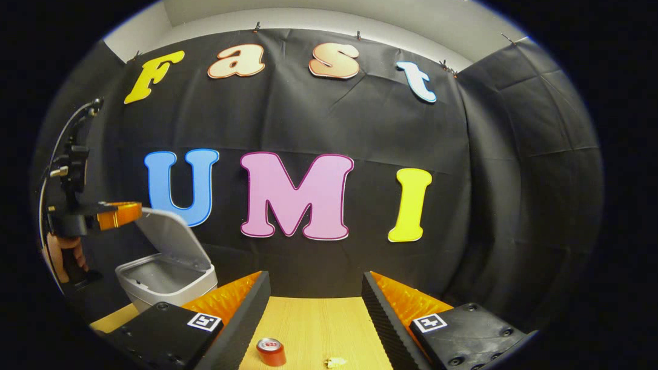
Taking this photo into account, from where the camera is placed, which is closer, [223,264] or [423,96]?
[223,264]

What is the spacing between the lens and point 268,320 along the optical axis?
44.6 centimetres

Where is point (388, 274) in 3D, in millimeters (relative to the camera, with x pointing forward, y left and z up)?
(622, -230, -374)

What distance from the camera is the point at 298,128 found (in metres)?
0.556

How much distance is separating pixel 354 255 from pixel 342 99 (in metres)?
0.588

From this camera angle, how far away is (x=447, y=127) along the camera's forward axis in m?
0.652

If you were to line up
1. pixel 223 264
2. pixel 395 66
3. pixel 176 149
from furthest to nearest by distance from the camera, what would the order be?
pixel 395 66 > pixel 223 264 > pixel 176 149

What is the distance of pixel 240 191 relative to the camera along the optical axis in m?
0.531

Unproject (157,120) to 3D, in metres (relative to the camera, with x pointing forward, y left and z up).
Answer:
(0.417, 0.572, 0.269)

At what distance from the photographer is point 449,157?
0.644 metres

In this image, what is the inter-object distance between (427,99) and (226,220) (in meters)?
0.915

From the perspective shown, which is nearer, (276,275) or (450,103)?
(276,275)

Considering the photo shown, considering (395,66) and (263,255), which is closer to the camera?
(263,255)

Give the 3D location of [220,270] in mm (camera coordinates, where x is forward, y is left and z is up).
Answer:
(540, 381, -344)

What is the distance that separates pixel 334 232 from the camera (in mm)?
575

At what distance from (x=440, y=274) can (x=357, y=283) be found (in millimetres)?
396

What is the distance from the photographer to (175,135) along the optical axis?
474mm

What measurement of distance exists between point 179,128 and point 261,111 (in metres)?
0.300

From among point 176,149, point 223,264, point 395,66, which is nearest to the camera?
point 176,149

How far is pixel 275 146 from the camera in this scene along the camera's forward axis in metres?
0.544

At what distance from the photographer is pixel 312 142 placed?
0.562 metres

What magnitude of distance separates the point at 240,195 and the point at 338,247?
0.361m

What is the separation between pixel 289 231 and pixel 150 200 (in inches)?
20.30
